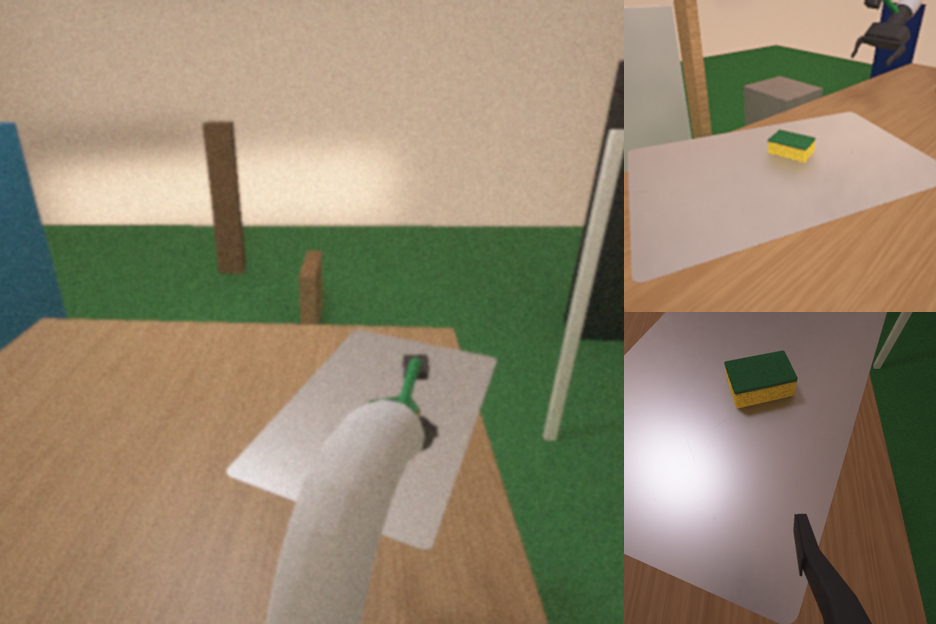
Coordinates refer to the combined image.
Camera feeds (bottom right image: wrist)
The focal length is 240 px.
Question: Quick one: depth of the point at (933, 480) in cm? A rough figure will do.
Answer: 134

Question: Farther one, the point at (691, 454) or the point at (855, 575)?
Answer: point at (691, 454)

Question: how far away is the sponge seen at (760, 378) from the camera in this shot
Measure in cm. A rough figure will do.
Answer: 33

